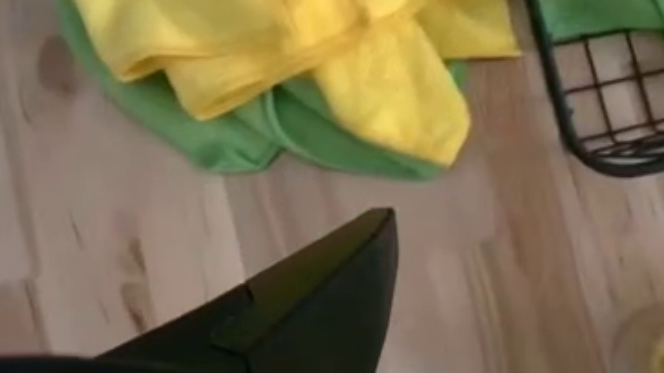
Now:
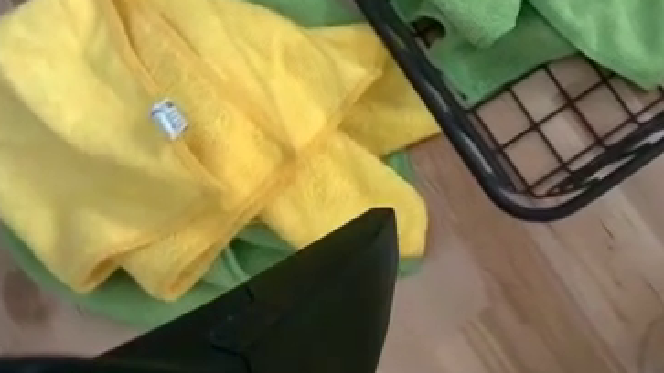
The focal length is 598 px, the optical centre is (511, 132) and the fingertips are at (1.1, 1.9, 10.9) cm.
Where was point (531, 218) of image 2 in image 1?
[593, 166]
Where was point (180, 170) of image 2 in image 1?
out of view
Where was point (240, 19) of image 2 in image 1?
out of view
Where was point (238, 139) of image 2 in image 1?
out of view
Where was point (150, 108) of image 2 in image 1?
out of view
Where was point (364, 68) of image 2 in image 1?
out of view
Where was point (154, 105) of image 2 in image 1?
out of view
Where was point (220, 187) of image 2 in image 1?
[289, 27]
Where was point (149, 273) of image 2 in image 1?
[188, 86]
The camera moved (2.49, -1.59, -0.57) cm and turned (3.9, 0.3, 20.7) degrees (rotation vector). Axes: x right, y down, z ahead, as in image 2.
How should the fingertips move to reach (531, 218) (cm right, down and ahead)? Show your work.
Match in image 1: (593, 166)
Lens distortion: small
With the camera's turn undone = (593, 166) rotated by (-3.9, -0.3, -20.7) degrees = (604, 175)
Parallax in x = 604 - 531 = 73 px
Pixels from centre = 604 - 511 = 93 px
Depth = (focal length * move right - pixels from centre * move ahead) / parallax = (598 * 2.49 - 93 * (-0.57)) / 73 = (1489.02 - (-53.01)) / 73 = 1542.03 / 73 = 21.1 cm
Right of the camera = (x - centre x) * depth / focal length = (531 - 511) * 21.1 / 598 = 0.7 cm
Down from the camera = (y - centre y) * depth / focal length = (218 - 132) * 21.1 / 598 = 3.0 cm
From the fingertips = (right, down, depth) - fingertips = (0.7, 3.0, 21.1) - (1.1, 1.9, 10.9) = (-0.4, 1.1, 10.2) cm
Would closing now pinch that exact spot? no
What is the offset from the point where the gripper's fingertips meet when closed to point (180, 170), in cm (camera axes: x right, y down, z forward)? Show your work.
Match in image 1: out of view, so can't triangulate
Depth by eye ≈ 26.1 cm
Right of the camera ≈ -14.6 cm
Down from the camera ≈ 1.7 cm
From the fingertips = (right, down, depth) - fingertips = (-14.6, 1.7, 26.1) - (1.1, 1.9, 10.9) = (-15.7, -0.2, 15.2) cm
Would closing now pinch that exact spot? no
